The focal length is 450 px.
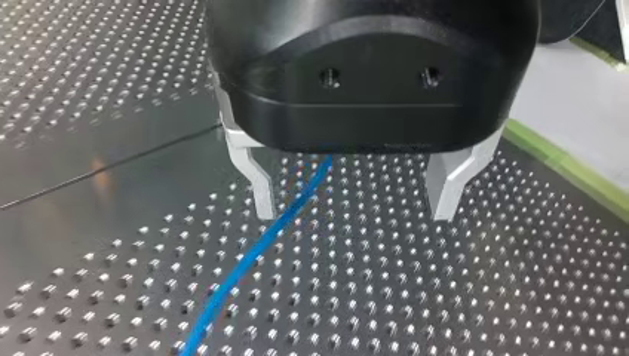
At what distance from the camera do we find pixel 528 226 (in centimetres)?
43.1

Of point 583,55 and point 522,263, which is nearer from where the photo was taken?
point 522,263

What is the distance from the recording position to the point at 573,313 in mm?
368

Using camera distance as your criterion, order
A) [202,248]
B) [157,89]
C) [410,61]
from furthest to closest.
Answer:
[157,89]
[202,248]
[410,61]

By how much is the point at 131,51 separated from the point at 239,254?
0.917ft

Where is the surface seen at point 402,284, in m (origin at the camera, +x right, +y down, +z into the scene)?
(0.064, 0.071, 0.350)

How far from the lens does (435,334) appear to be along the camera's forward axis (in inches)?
12.80

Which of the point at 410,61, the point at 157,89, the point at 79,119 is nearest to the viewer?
the point at 410,61

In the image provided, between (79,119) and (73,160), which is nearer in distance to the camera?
(73,160)

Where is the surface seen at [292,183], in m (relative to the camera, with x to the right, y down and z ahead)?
(-0.023, -0.008, 0.397)

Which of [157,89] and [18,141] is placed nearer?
[18,141]

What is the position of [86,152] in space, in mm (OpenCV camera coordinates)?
(-189, -32, 367)

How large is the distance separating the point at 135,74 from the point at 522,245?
40.5cm

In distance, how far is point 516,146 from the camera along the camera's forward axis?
1.723ft

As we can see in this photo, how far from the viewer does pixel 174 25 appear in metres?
0.531

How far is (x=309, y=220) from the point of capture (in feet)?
1.222

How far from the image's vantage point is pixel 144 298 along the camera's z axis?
292mm

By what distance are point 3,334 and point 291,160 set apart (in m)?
0.248

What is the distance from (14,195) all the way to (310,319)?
230mm

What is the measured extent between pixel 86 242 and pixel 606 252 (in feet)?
1.476

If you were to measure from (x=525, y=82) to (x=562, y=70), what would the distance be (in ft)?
0.366

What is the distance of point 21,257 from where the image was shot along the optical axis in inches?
11.54

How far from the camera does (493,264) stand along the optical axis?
0.386m
